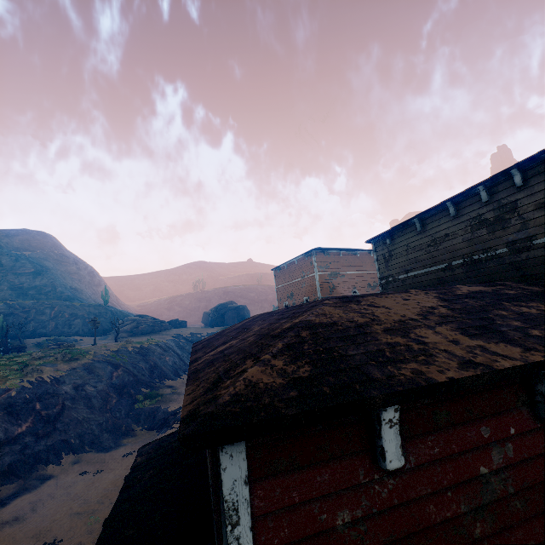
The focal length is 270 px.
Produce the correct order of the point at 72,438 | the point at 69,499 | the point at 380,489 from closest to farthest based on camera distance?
1. the point at 380,489
2. the point at 69,499
3. the point at 72,438

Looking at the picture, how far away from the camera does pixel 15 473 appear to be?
16.1 metres

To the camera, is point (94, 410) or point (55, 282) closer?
point (94, 410)

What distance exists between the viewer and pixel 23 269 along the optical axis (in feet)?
188

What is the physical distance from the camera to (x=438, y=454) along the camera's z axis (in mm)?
2232

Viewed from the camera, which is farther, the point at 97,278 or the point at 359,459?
the point at 97,278

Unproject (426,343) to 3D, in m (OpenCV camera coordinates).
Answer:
(1.54, 0.71, 2.74)

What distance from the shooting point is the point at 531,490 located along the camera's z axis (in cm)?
242

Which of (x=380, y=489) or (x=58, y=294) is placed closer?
(x=380, y=489)

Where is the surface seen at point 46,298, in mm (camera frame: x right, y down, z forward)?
(-45166, 5189, 54438)

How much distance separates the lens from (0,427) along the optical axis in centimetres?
1695

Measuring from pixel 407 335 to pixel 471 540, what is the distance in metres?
1.65

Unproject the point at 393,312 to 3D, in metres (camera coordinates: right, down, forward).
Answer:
(1.64, 0.55, 3.68)

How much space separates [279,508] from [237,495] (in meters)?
0.32

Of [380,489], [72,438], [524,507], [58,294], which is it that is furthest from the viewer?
[58,294]

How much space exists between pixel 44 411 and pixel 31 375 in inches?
156

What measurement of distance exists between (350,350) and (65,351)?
33794 millimetres

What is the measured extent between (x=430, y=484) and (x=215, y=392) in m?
1.85

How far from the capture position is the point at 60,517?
40.7ft

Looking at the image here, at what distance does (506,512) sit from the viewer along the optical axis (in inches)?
90.6

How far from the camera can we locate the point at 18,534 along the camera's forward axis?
11570mm

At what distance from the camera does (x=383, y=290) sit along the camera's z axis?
1295 cm

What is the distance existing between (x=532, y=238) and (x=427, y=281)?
366 centimetres
